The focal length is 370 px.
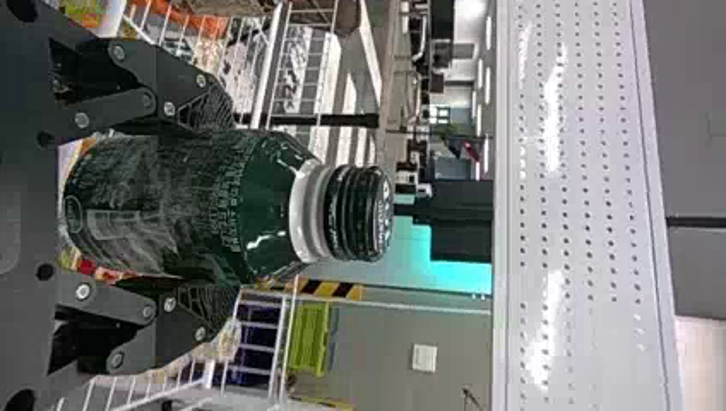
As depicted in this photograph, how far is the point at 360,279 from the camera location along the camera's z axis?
214.0 centimetres

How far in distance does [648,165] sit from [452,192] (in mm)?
1034

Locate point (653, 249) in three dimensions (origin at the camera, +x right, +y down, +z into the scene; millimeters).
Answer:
(329, 52, 425)

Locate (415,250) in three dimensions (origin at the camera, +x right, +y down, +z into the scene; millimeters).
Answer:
(267, 269, 2134)

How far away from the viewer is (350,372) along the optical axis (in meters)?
1.984

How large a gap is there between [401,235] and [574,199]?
1734 millimetres

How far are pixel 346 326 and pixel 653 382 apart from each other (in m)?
1.783

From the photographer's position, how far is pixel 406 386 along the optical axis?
1.917 meters

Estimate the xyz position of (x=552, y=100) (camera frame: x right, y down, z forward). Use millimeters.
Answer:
(241, -136, 485)

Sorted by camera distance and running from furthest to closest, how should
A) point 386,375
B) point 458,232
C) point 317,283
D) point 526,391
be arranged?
point 317,283, point 386,375, point 458,232, point 526,391

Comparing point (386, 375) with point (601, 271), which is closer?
point (601, 271)

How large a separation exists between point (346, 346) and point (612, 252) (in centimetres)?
179.6

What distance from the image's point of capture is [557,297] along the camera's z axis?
1.396 ft

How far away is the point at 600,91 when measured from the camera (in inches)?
18.88

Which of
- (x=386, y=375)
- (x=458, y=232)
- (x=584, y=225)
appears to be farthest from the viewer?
(x=386, y=375)

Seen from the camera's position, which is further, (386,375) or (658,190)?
(386,375)

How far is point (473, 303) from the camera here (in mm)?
2014

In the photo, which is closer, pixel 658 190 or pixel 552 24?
pixel 658 190

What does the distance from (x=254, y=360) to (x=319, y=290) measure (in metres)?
0.558

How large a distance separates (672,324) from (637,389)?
81 mm

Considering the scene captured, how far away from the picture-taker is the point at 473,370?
188.2 centimetres

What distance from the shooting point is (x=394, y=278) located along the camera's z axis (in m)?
2.111

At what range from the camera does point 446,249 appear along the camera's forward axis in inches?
57.31
